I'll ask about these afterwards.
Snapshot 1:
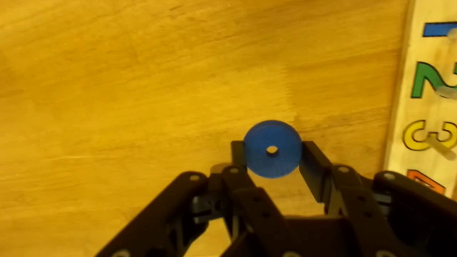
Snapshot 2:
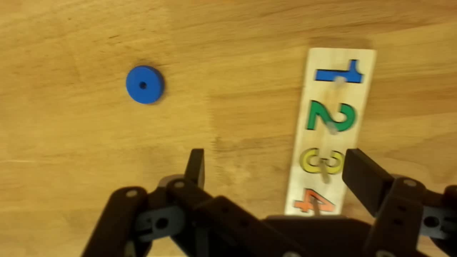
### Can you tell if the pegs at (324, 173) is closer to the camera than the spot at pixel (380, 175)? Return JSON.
{"estimate": false}

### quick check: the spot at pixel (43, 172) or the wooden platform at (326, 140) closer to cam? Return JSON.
{"estimate": "wooden platform at (326, 140)"}

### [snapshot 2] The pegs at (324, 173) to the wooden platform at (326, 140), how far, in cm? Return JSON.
{"estimate_cm": 3.5}

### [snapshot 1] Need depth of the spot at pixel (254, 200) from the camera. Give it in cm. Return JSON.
{"estimate_cm": 9.5}

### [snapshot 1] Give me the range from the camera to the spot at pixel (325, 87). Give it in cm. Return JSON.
{"estimate_cm": 22.9}

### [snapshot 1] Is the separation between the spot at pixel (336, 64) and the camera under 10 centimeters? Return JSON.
{"estimate": false}

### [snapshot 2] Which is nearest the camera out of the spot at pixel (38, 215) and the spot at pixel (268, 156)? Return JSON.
{"estimate": "spot at pixel (268, 156)"}

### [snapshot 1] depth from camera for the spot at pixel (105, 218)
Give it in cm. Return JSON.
{"estimate_cm": 33.1}

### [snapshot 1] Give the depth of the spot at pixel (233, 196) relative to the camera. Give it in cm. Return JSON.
{"estimate_cm": 10.2}

